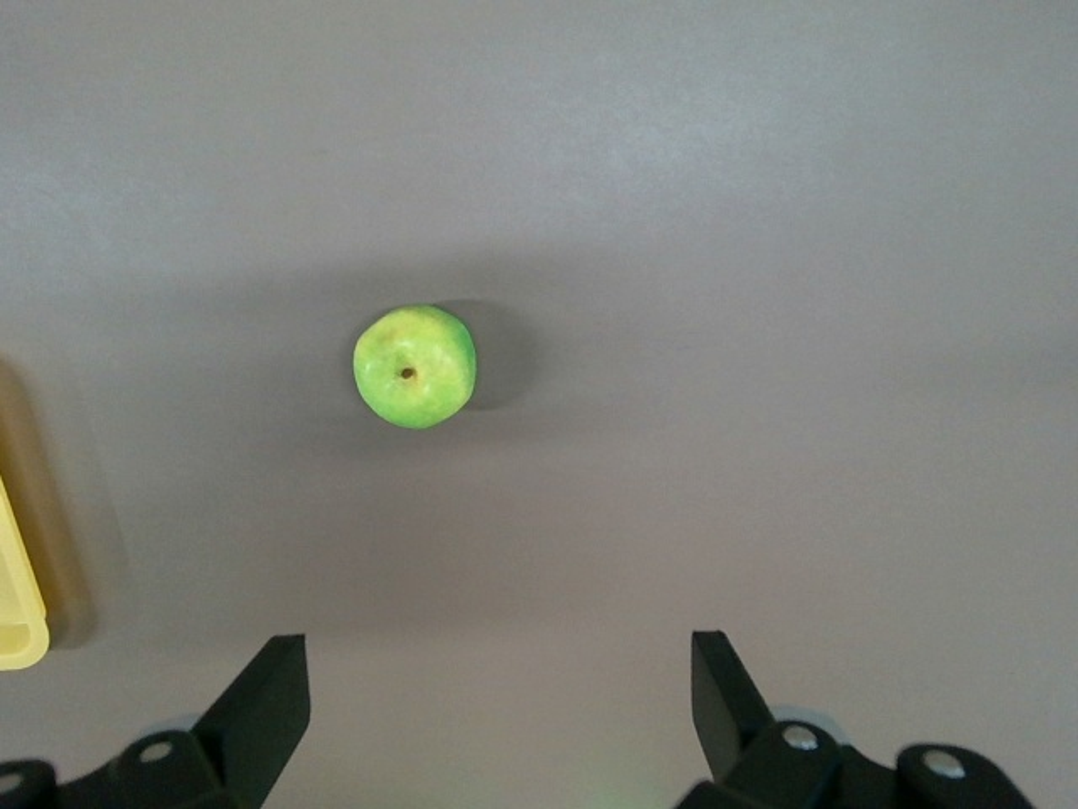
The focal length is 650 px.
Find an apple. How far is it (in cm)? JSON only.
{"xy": [416, 364], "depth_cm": 41.0}
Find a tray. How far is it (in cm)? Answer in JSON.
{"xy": [19, 590], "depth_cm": 50.2}
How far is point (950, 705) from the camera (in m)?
0.565
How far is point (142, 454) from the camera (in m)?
0.501
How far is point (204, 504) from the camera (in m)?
0.514
